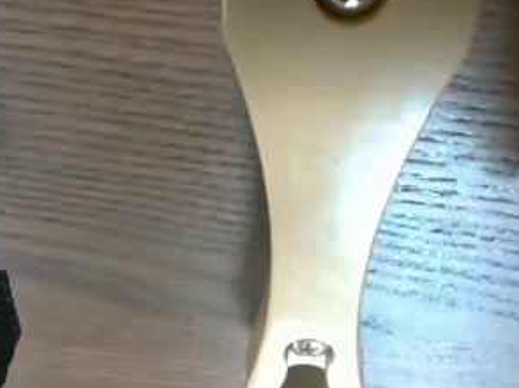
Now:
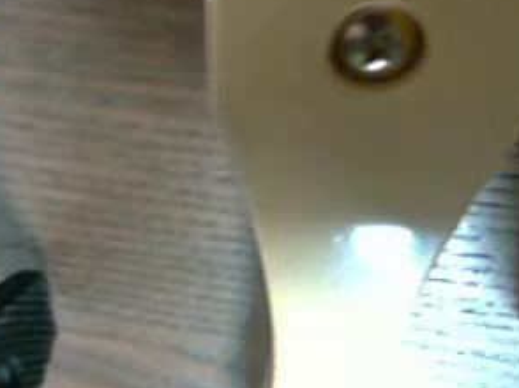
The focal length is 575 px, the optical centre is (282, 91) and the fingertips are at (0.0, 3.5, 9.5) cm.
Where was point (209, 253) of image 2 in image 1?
[216, 178]
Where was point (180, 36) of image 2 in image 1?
out of view
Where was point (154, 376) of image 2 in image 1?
[168, 295]
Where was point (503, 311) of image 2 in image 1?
[466, 230]
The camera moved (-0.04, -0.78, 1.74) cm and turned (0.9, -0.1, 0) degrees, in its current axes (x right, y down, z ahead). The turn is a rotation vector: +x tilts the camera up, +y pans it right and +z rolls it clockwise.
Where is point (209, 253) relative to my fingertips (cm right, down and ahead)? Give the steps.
Same point in image 1: (216, 178)
Lens distortion: small
With the camera's turn undone = (216, 178) rotated by (-0.9, 0.1, 0) degrees = (217, 187)
Disparity in y = 187 − 253 = -66 px
Pixels from centre = 187 − 91 = 96 px
Depth = (focal length × move down − pixels from centre × move ahead) / disparity = (575 × (-0.78) − 96 × 1.74) / (-66) = (-448.5 − 167.04) / (-66) = -615.54 / (-66) = 9.3 cm
Right of the camera = (x − centre x) × depth / focal length = (209 − 282) × 9.3 / 575 = -1.2 cm
Down from the camera = (y − centre y) × depth / focal length = (253 − 91) × 9.3 / 575 = 2.6 cm
Offset = (right, down, depth) − fingertips = (-1.2, 2.6, 9.3) − (0.0, 3.5, 9.5) = (-1.2, -0.9, -0.2) cm
Between the fingers? yes
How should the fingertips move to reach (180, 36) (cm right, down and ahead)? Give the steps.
Same point in image 1: out of view, so can't triangulate
Depth ≈ 7.5 cm
Right of the camera = (x − centre x) × depth / focal length = (180 − 282) × 7.5 / 575 = -1.3 cm
Down from the camera = (y − centre y) × depth / focal length = (36 − 91) × 7.5 / 575 = -0.7 cm
Offset = (right, down, depth) − fingertips = (-1.3, -0.7, 7.5) − (0.0, 3.5, 9.5) = (-1.3, -4.2, -2.0) cm
Between the fingers? no
